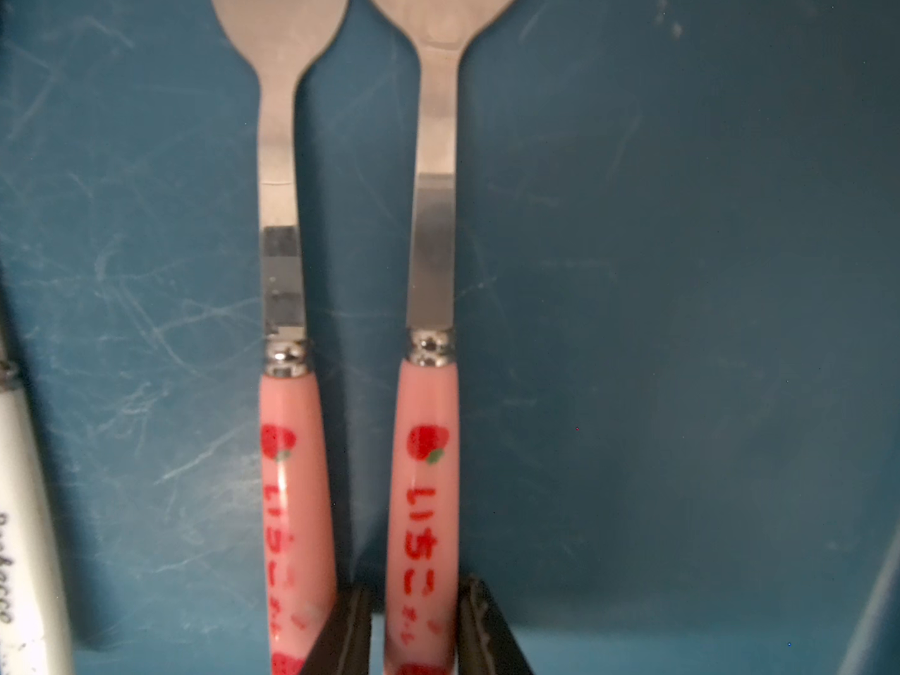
tool tip to the spoon seen at <439, 21>, in tool frame
(A) right 0 centimetres, down 10 centimetres and forward 2 centimetres
(B) right 0 centimetres, up 10 centimetres and forward 2 centimetres
(B) right 0 centimetres, up 10 centimetres and forward 2 centimetres
